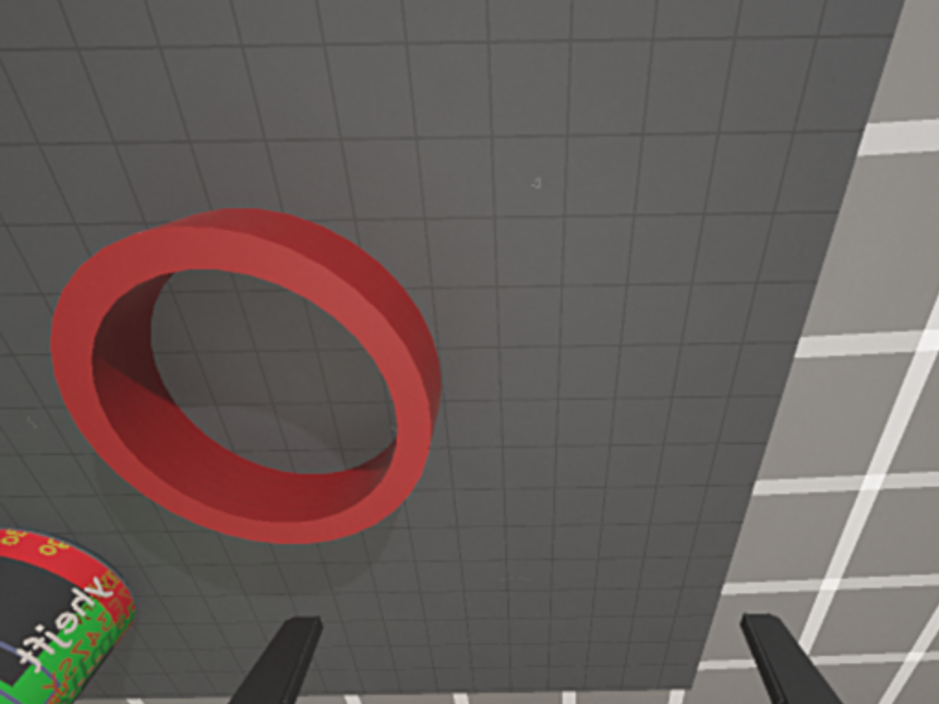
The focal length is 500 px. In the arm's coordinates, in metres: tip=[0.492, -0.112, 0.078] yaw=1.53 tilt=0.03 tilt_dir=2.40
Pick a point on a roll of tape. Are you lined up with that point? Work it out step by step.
Roll of tape: at (170, 443)
Spot straight below the gripper: (524, 464)
Error right in the image ≈ -0.105 m
Error up in the image ≈ 0.021 m
Image right, in the arm's axes = (cos(yaw), sin(yaw)) = (cos(1.53), sin(1.53)) = (0.041, 0.999)
Image up, in the arm's axes = (-sin(yaw), cos(yaw)) = (-0.999, 0.041)
Move = error right · image right + error up · image up = -0.105 · (0.041, 0.999) + 0.021 · (-0.999, 0.041) = (-0.025, -0.104) m
Goal = tip + move = (0.492, -0.112) + (-0.025, -0.104) = (0.467, -0.216) m
Length of the move = √((-0.025)² + (-0.104)²) = 0.107 m
Lined up (within 0.02 m)? 0.107 ≥ 0.02, so no
